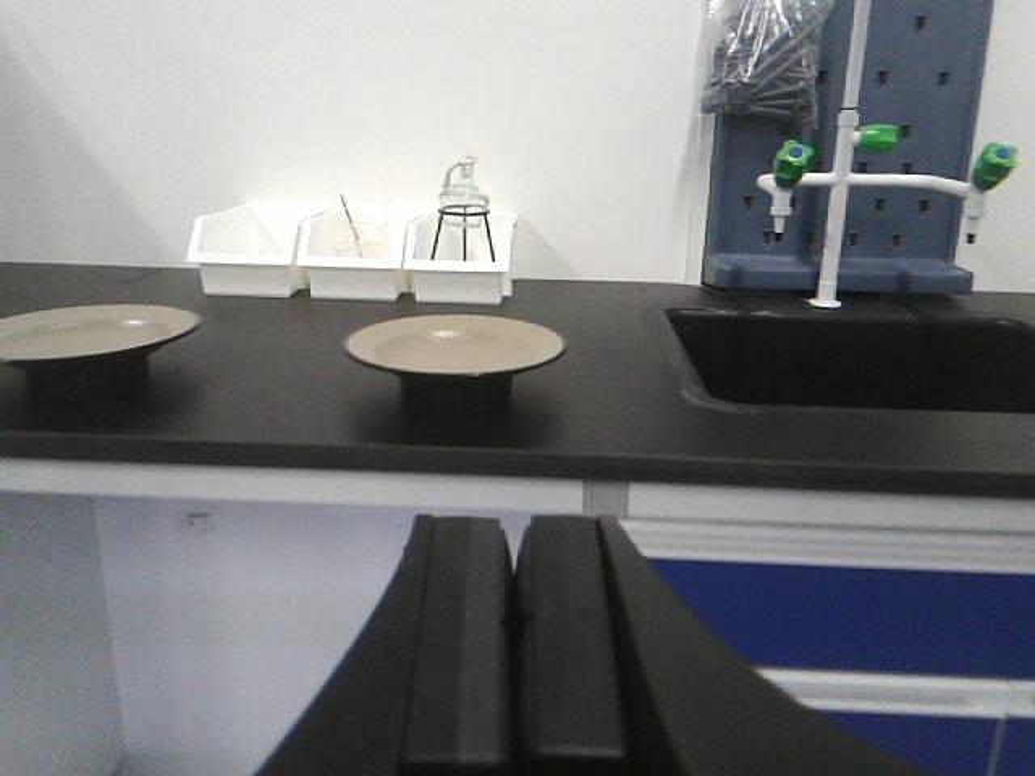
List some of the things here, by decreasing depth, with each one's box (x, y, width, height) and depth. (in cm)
- white plastic bin: [188, 204, 131, 93]; 133.5 cm
- blue pegboard: [702, 0, 291, 293]; 124.7 cm
- clear plastic bag: [702, 0, 132, 126]; 119.7 cm
- black sink: [668, 309, 367, 105]; 118.2 cm
- white plastic bin: [298, 202, 110, 99]; 117.9 cm
- white plastic bin: [404, 212, 114, 92]; 117.3 cm
- white tap with green knobs: [757, 0, 260, 309]; 96.6 cm
- beige round plate: [343, 315, 221, 62]; 86.4 cm
- beige round plate: [0, 304, 201, 61]; 85.7 cm
- black round stand: [19, 352, 130, 51]; 81.6 cm
- black round stand: [399, 373, 114, 41]; 76.7 cm

